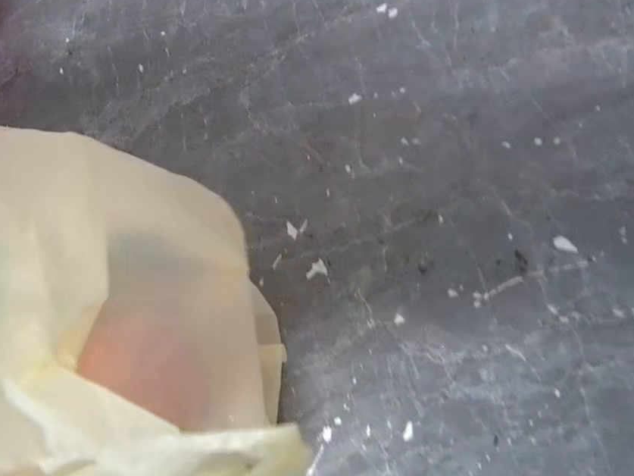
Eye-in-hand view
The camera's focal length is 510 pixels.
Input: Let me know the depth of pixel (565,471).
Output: 0.216 metres
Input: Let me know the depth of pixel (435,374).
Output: 0.238 metres
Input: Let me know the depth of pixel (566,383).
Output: 0.223 metres
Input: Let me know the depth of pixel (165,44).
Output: 0.332 metres
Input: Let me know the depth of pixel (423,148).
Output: 0.263 metres
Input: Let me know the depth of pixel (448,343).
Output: 0.239 metres
